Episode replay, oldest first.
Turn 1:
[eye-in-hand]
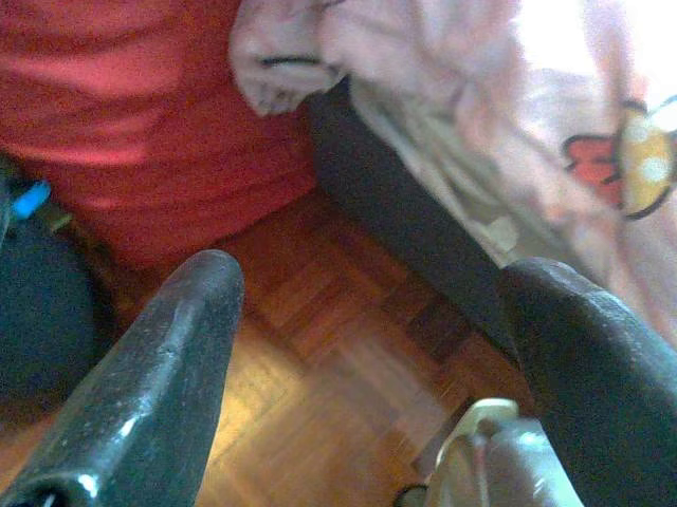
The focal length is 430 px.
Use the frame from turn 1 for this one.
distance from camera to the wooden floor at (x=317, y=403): 0.581 m
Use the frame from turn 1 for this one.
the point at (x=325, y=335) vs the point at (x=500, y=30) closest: the point at (x=500, y=30)
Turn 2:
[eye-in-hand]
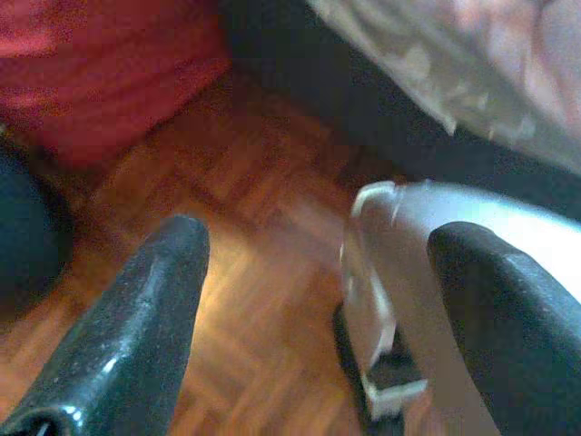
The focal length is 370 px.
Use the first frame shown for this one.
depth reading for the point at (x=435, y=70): 0.325 m
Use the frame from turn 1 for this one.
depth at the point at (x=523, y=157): 0.295 m
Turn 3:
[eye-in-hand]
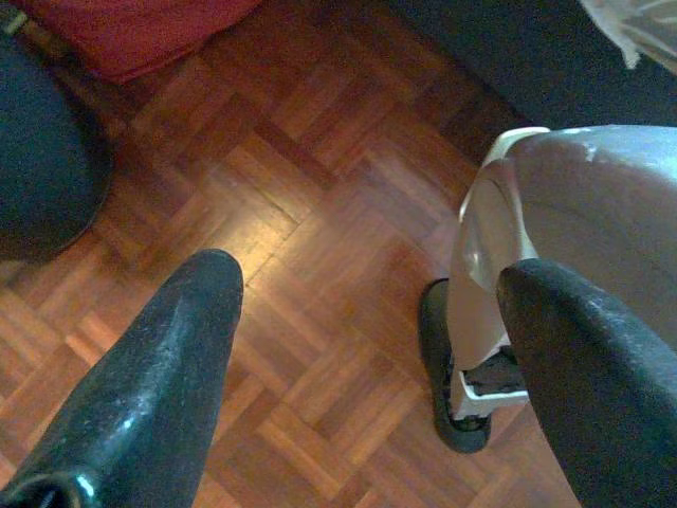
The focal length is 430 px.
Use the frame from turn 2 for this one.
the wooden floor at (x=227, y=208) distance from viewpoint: 0.589 m
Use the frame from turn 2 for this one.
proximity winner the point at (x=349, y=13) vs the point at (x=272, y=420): the point at (x=349, y=13)
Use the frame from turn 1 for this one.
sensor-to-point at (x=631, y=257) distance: 0.284 m
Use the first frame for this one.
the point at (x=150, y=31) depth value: 0.391 m
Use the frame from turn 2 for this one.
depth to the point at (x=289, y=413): 0.516 m
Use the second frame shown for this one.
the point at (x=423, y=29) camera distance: 0.322 m
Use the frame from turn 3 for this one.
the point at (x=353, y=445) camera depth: 0.526 m
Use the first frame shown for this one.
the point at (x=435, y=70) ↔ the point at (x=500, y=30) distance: 0.061 m
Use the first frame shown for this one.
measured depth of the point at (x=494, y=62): 0.281 m
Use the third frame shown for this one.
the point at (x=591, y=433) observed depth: 0.069 m
